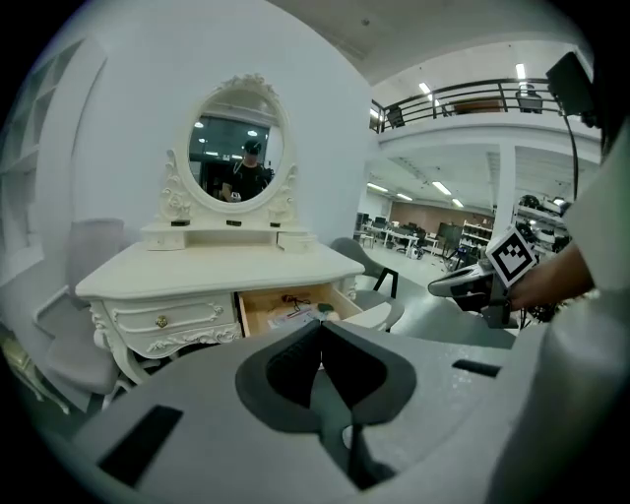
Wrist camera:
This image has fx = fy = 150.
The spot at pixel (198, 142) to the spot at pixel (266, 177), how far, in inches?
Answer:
I get 14.7 in.
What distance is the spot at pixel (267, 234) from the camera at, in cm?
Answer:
The depth is 68.6 cm.
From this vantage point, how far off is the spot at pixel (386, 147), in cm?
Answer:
The depth is 263.7 cm.
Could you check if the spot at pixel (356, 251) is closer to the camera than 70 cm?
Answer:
Nope.
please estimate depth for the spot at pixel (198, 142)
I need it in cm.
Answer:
Somewhere near 47.4 cm.
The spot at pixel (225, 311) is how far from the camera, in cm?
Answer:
Roughly 37.1 cm from the viewpoint.
